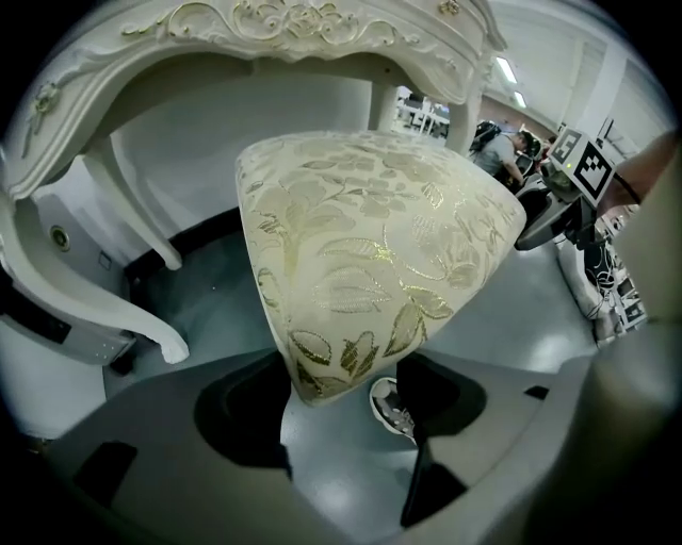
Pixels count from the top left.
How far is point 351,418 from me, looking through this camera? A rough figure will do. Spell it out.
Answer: Three hundred thirty-two millimetres.
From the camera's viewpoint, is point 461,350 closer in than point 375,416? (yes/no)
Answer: No.
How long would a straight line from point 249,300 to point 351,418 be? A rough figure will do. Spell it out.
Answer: Four hundred fifty-seven millimetres.
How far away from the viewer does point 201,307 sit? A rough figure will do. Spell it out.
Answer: Four hundred thirty-three millimetres.
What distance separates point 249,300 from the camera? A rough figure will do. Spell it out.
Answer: Four hundred seventy-six millimetres.
